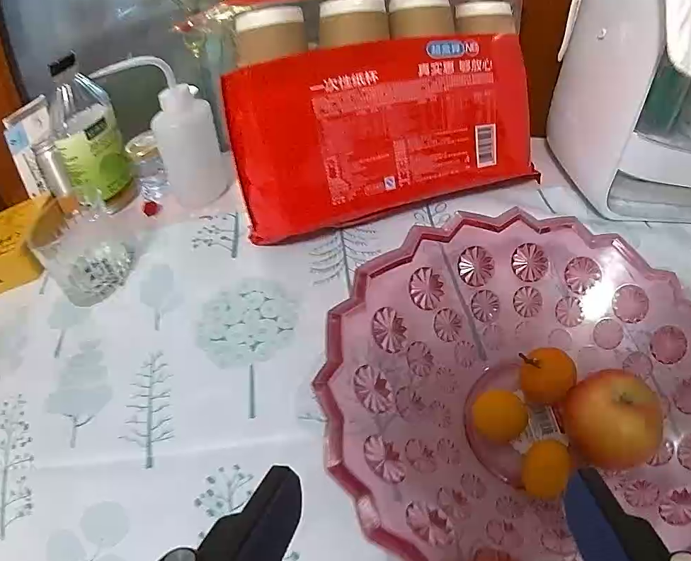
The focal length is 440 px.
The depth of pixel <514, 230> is 30.2 centimeters.
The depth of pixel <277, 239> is 37.6 centimeters.
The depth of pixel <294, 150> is 33.5 centimeters.
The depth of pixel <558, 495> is 22.0 centimeters.
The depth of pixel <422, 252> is 29.0 centimeters.
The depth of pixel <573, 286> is 29.8 centimeters.
